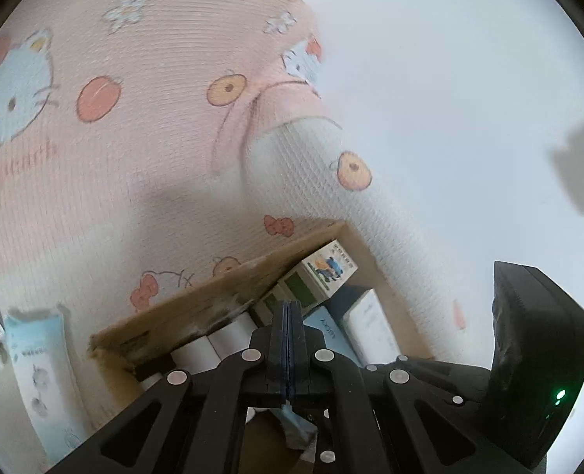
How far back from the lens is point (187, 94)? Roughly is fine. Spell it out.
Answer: thirty centimetres
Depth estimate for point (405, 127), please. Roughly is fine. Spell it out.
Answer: thirty-five centimetres
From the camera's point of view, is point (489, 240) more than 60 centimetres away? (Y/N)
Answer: N
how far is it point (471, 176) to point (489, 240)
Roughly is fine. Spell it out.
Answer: eleven centimetres
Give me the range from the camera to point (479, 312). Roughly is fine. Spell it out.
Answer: thirty centimetres
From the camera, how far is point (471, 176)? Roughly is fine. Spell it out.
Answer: thirty-one centimetres
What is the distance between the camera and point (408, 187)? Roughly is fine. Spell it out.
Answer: thirty-one centimetres
